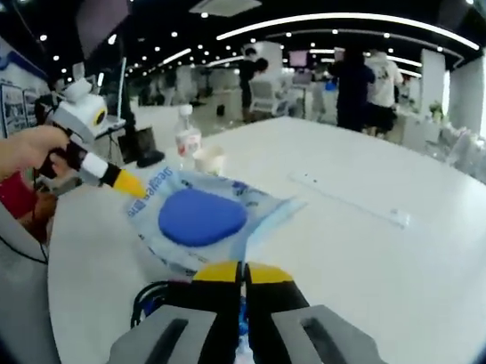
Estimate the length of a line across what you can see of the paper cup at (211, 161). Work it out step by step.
Physical size: about 6.0 cm
Opposite edges: (194, 161), (224, 161)
Size in the image = 224 - 194 = 30 px
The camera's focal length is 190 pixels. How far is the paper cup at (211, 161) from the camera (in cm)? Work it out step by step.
Distance from the camera = focal length * physical size / size in the image = 190 * 6.0 / 30 = 38.0 cm
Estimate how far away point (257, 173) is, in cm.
46.1
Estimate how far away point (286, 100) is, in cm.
292.3
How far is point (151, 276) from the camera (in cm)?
21.3
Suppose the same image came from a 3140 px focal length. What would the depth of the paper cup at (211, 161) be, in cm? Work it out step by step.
Distance from the camera = focal length * physical size / size in the image = 3140 * 6.0 / 30 = 628.0 cm
